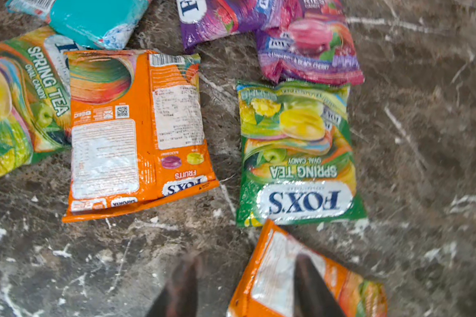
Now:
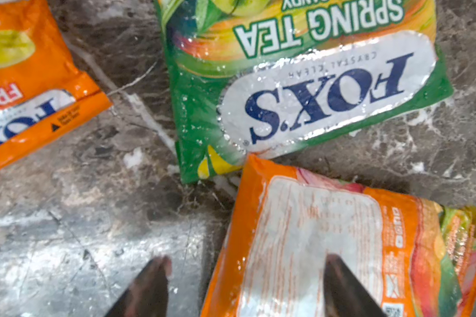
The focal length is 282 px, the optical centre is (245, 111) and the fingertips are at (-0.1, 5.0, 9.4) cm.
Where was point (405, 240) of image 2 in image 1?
[336, 283]
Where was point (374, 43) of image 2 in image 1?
[323, 183]
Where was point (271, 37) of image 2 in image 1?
[282, 172]
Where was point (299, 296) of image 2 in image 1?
[281, 288]
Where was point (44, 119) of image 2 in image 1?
[197, 184]
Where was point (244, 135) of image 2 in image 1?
[266, 209]
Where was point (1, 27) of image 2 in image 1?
[197, 151]
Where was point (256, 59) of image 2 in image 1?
[275, 179]
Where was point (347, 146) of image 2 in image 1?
[315, 235]
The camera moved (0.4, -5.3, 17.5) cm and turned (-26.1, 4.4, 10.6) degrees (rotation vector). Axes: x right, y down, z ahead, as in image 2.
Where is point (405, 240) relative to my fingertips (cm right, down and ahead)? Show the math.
In image 1: (336, 283)
Lens distortion: small, but non-square pixels can throw off triangulation
Depth by eye ≈ 13.1 cm
Right of the camera ≈ 7.4 cm
Down from the camera ≈ 5.6 cm
Offset = (right, down, depth) − fingertips = (7.4, 5.6, 13.1) − (-0.1, 5.0, 9.4) = (7.5, 0.6, 3.7) cm
Between the fingers? no
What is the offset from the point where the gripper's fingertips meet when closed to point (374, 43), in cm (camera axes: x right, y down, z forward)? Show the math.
In image 1: (323, 183)
Lens distortion: small
With the camera's turn undone = (323, 183) rotated by (26.1, -4.4, -10.6) degrees = (300, 39)
Parallax in x = 300 − 374 = -74 px
Pixels from centre = 300 − 245 = 55 px
Depth = (focal length × move right − pixels from centre × move ahead) ÷ parallax = (282 × 0.4 − 55 × 17.5) ÷ (-74) = (112.8 − 962.5) ÷ (-74) = -849.7 ÷ (-74) = 11.5 cm
Right of the camera ≈ 5.3 cm
Down from the camera ≈ -2.6 cm
Offset = (right, down, depth) − fingertips = (5.3, -2.6, 11.5) − (-0.1, 5.0, 9.4) = (5.4, -7.6, 2.1) cm
Between the fingers? no
